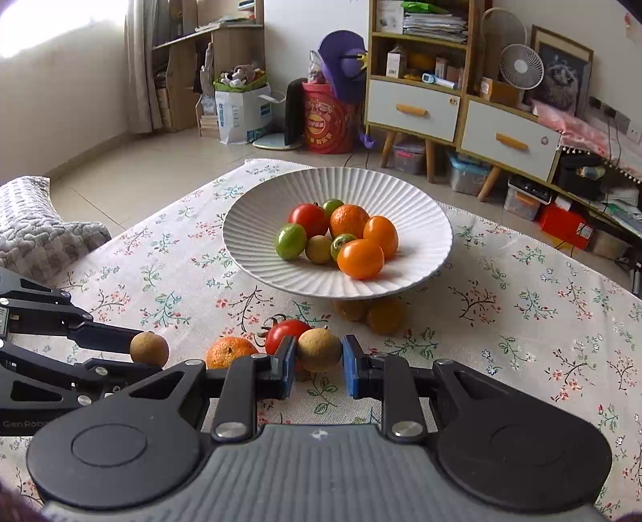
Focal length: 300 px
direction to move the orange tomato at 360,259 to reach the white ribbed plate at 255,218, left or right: left
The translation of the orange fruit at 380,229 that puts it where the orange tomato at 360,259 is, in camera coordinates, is 0.021 meters to the left, 0.027 meters down and 0.027 meters back.
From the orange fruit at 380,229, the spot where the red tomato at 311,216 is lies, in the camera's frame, 0.058 meters to the left, 0.016 meters up and 0.028 meters forward.
